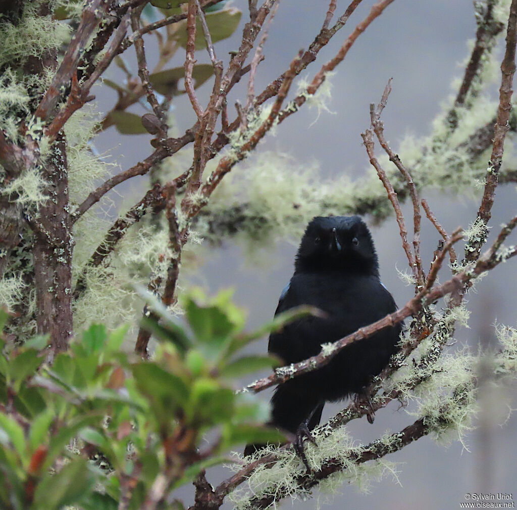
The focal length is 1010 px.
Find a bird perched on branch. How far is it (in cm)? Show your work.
Location: (344, 311)
Edges: (302, 460), (354, 216)
Size in pixels = √((354 - 302)² + (460 - 216)²) = 249 px
Real size ≈ 15.4 cm
Distance = focal length · real size / size in pixels = 1010 · 15.4 / 249 = 62.5 cm
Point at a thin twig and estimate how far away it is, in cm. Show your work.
Location: (408, 179)
Edges: (388, 80), (422, 286)
Size in pixels = √((422 - 388)² + (286 - 80)²) = 209 px
Real size ≈ 10.6 cm
Distance = focal length · real size / size in pixels = 1010 · 10.6 / 209 = 51.2 cm
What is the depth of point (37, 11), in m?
0.525
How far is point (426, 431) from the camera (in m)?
0.515
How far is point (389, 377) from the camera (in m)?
0.526
